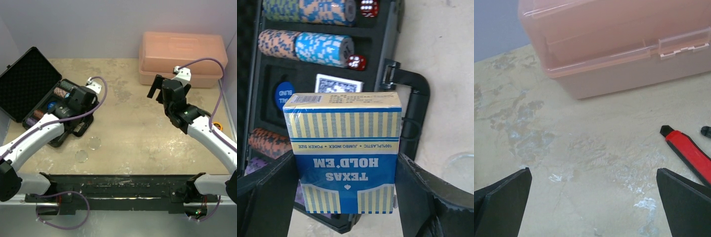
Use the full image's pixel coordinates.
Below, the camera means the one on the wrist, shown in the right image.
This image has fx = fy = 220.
(1) How far does the TCP still need to travel forward to reach the level of the red utility knife at x=705, y=163? In mm, please.
Solution: 108 mm.
(2) Sideways move to line up with the red utility knife at x=705, y=163, please. In mm, please.
Solution: 163 mm to the right.
